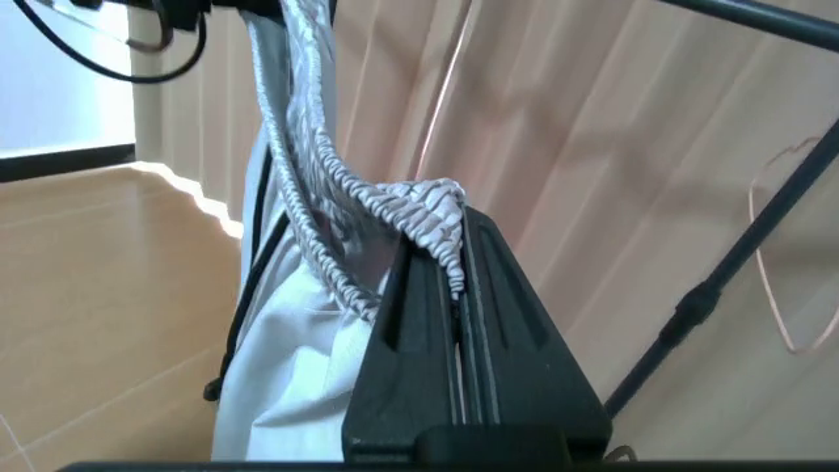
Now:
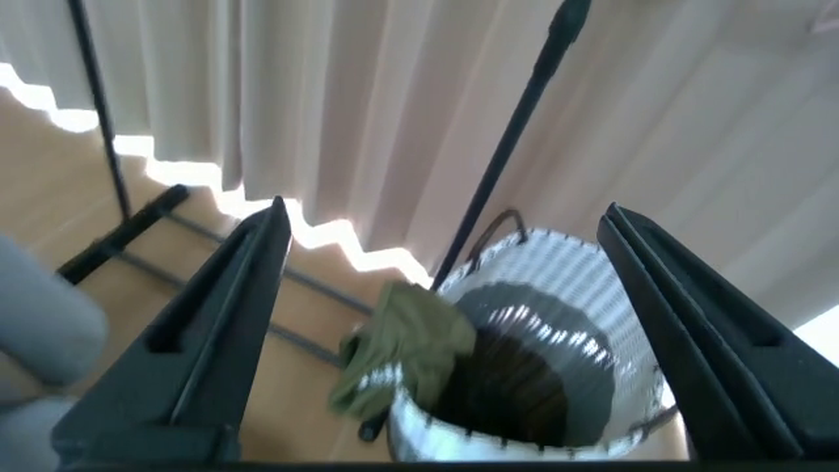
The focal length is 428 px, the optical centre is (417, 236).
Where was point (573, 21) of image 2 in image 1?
[694, 311]
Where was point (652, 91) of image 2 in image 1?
[783, 345]
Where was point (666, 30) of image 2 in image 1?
[797, 295]
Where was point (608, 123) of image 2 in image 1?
[733, 366]
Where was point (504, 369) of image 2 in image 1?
out of view
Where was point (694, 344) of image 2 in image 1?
on the gripper
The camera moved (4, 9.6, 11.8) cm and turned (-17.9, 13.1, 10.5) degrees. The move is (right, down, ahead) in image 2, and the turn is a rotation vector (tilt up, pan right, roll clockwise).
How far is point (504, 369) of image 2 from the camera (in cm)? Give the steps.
Same point in image 1: out of view, so can't triangulate
Estimated depth ≈ 89.8 cm
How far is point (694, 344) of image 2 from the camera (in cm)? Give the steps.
Same point in image 1: it moves with the camera, so can't triangulate
Estimated depth ≈ 12.0 cm
